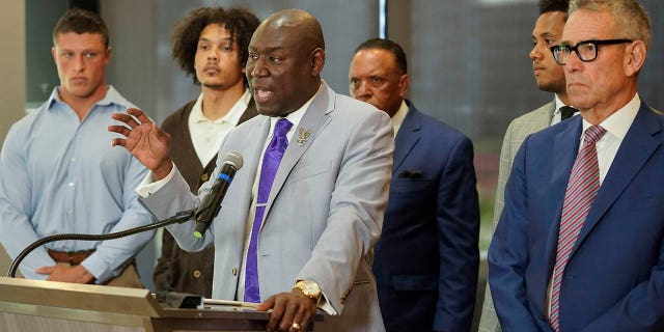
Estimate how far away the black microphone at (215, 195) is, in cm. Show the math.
Edges: (238, 154), (194, 236)
Actual size parallel to the image plane ≈ 25.4 cm
Apparent size = sqrt((238 - 194)^2 + (236 - 154)^2) = 93 px
Focal length ≈ 1990 px
Depth = focal length * actual size / apparent size = 1990 * 25.4 / 93 = 543.5 cm
